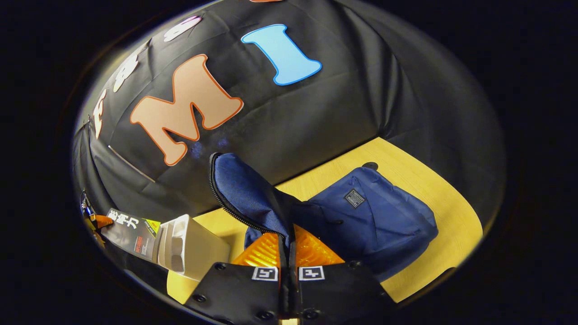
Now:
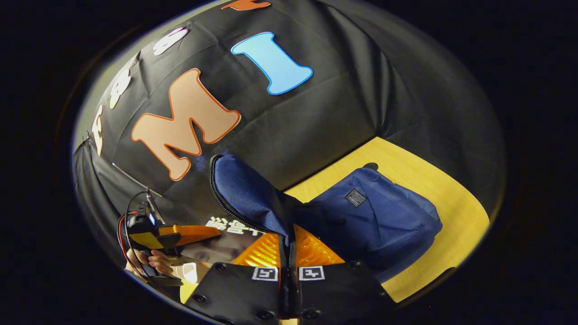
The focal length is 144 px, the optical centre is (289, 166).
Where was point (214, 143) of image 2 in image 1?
[213, 129]
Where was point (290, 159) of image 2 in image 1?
[289, 152]
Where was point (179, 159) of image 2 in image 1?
[176, 144]
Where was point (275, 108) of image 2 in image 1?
[279, 98]
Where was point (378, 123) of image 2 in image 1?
[381, 124]
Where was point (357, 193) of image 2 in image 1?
[356, 194]
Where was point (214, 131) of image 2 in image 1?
[215, 117]
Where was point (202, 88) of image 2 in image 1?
[208, 73]
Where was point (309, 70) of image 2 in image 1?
[318, 64]
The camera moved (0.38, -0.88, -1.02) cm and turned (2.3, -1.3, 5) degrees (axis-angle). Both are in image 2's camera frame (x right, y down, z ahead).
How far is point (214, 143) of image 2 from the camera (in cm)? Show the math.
Same point in image 1: (213, 129)
Lens distortion: too large to triangulate
Depth by eye ≈ 41.0 cm
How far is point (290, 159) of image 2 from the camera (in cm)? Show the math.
Same point in image 1: (289, 152)
Lens distortion: small
Corrected for the turn = (289, 152) rotated by (-2.3, 1.3, -5) degrees = (291, 158)
Parallax in x = 291 - 290 = 1 px, too small to triangulate
Depth by eye ≈ 49.0 cm
